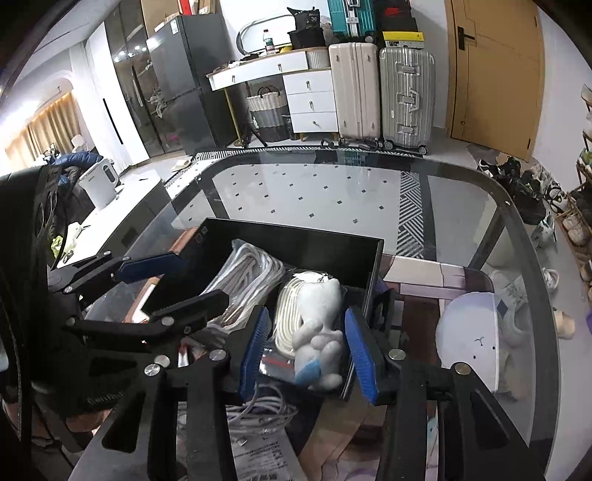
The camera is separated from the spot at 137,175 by 202.2 centimeters.
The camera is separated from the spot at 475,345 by 15.6 centimeters.
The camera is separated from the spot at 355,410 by 14.5 centimeters.
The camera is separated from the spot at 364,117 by 124.4 centimeters.
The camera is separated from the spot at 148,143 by 197.4 centimeters.
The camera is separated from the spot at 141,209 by 69.2 centimeters.
